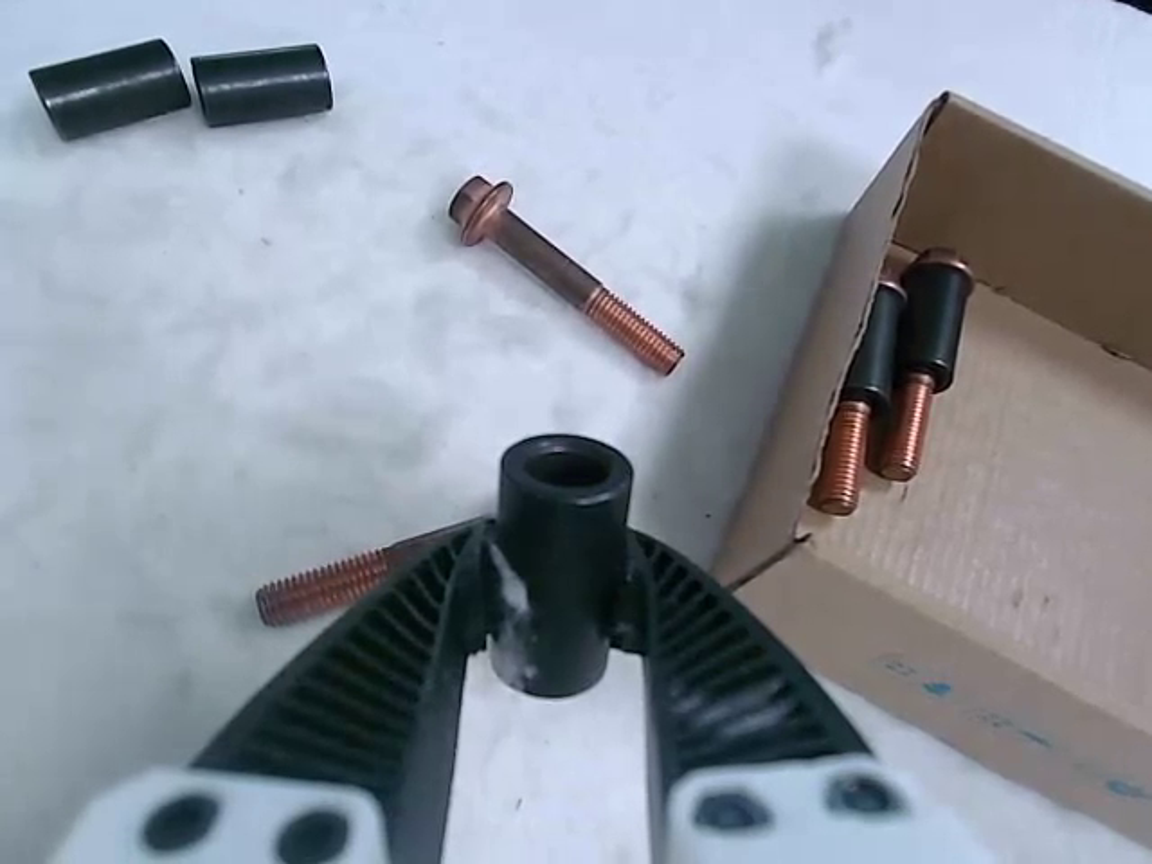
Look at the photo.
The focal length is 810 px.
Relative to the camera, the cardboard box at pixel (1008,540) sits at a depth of 22 cm.
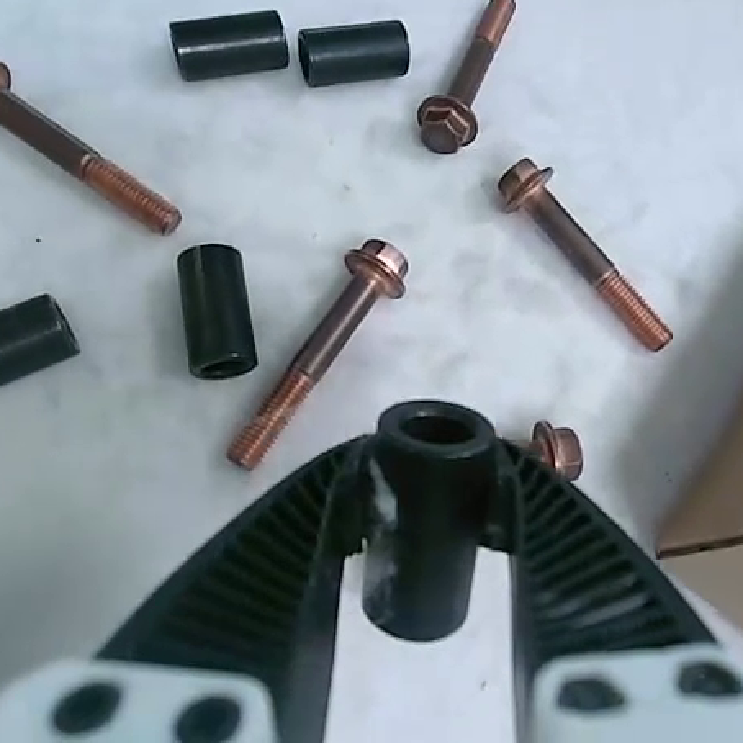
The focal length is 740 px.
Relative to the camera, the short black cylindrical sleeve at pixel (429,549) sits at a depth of 12 cm.
